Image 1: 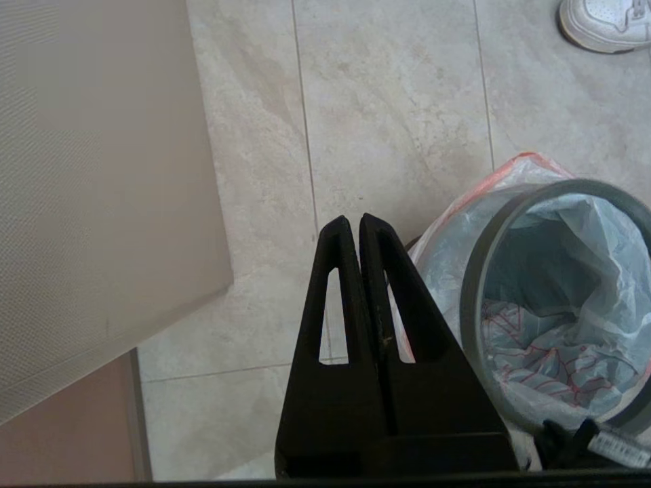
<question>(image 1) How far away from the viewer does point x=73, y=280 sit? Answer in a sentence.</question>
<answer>I'd estimate 248 mm.</answer>
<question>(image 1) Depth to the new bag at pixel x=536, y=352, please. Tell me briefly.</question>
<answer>529 mm.</answer>
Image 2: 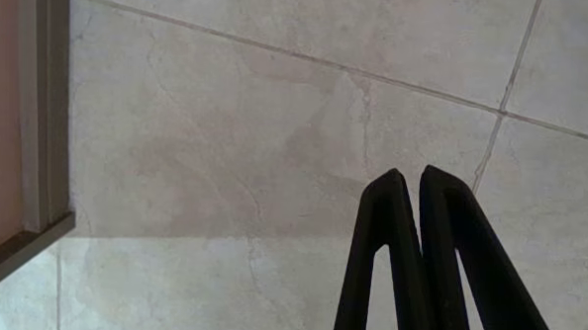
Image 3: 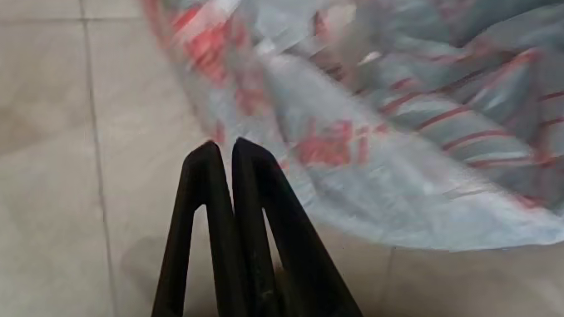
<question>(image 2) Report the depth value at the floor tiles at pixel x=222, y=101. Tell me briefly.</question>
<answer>Estimated at 466 mm.</answer>
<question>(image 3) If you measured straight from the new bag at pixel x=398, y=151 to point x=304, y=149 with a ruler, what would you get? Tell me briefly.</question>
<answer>Approximately 41 mm.</answer>
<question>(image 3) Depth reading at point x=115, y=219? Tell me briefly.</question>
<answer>Close to 532 mm.</answer>
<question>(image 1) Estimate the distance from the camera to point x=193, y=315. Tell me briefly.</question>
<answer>Around 700 mm.</answer>
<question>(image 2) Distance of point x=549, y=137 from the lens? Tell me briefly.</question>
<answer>About 404 mm from the camera.</answer>
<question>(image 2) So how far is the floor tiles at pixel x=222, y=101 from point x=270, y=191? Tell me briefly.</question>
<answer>About 73 mm apart.</answer>
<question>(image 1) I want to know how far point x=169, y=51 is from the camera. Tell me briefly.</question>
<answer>About 563 mm.</answer>
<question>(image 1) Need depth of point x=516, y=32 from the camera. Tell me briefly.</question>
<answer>Looks like 763 mm.</answer>
